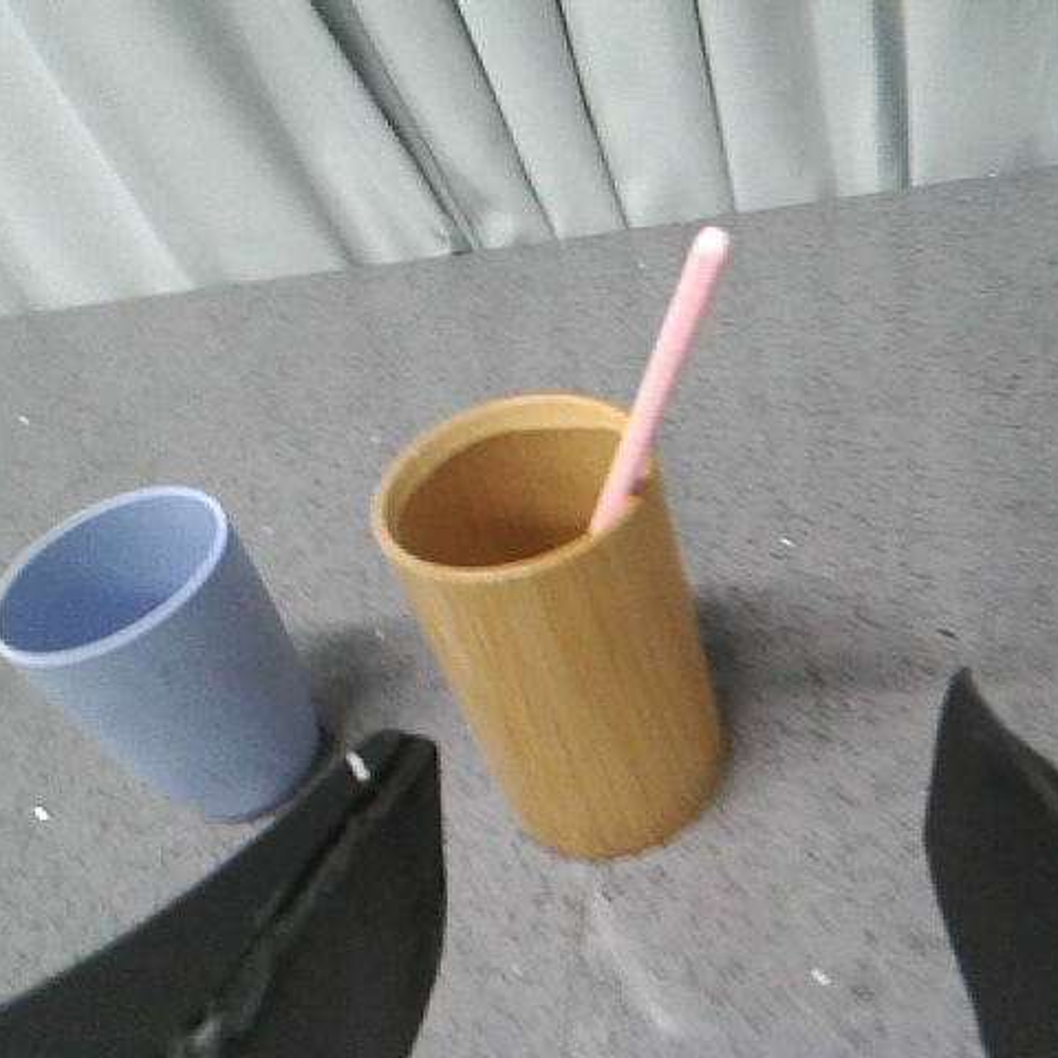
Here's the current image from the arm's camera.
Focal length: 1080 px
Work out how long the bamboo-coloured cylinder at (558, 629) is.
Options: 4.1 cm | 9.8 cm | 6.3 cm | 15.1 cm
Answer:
15.1 cm
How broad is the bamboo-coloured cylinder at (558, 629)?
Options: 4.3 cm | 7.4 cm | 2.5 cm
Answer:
7.4 cm
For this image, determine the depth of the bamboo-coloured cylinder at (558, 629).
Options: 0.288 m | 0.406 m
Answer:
0.288 m
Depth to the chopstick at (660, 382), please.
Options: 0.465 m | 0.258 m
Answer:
0.258 m
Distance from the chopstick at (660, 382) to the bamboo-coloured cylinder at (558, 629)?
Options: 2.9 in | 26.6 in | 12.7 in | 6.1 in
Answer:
2.9 in
